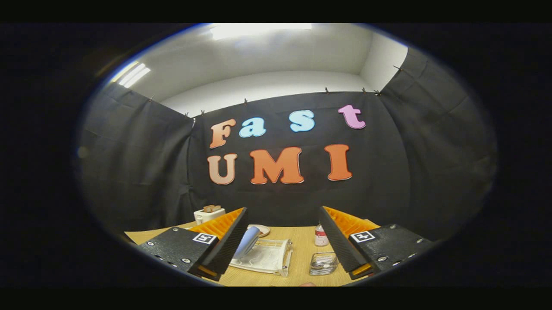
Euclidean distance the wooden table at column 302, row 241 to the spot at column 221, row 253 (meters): 0.69
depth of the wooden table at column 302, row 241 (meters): 0.60
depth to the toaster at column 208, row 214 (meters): 0.65
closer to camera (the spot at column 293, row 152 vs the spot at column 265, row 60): spot at column 293, row 152
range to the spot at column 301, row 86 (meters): 1.61
